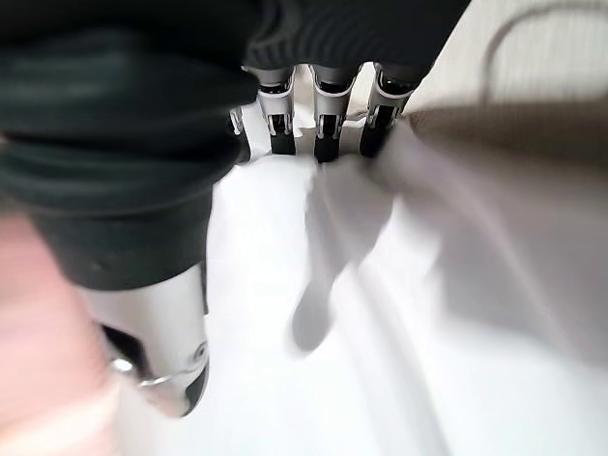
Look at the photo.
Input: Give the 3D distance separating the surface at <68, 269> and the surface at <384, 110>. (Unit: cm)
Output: 12.6 centimetres
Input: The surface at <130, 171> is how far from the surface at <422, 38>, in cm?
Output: 7.3 centimetres
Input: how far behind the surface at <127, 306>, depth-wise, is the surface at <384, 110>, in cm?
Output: 7.4 centimetres
